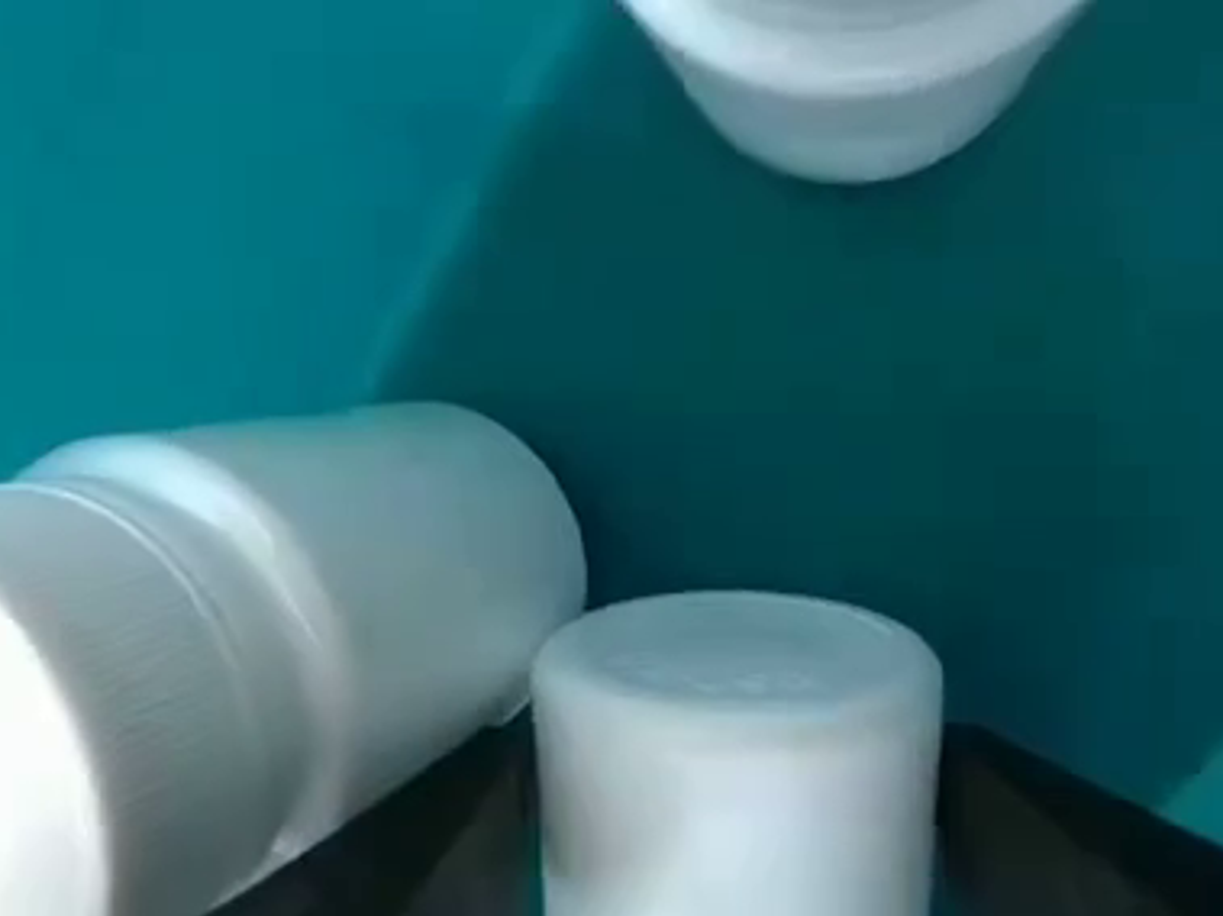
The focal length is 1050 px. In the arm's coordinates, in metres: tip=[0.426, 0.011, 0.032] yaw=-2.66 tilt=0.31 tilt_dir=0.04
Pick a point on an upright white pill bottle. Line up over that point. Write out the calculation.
Upright white pill bottle: pixel (737, 811)
Where the gripper would land: (738, 772)
Gap right in the image ≈ 0.004 m
Gap up in the image ≈ 0.006 m, after correcting for the viewing angle (in raw pixels, the point is below the landing spot)
Image right, in the arm's axes = (cos(yaw), sin(yaw)) = (cos(-2.66), sin(-2.66)) = (-0.886, -0.463)
Image up, in the arm's axes = (-sin(yaw), cos(yaw)) = (0.463, -0.886)
Move = gap right × image right + gap up × image up = 0.004 × (-0.886, -0.463) + 0.006 × (0.463, -0.886) = (-0.001, -0.007) m
Target = tip + move = (0.426, 0.011) + (-0.001, -0.007) = (0.425, 0.004) m
Length of the move = √((-0.001)² + (-0.007)²) = 0.007 m
Lined up already (within 0.02 m)? 0.007 < 0.02, so yes
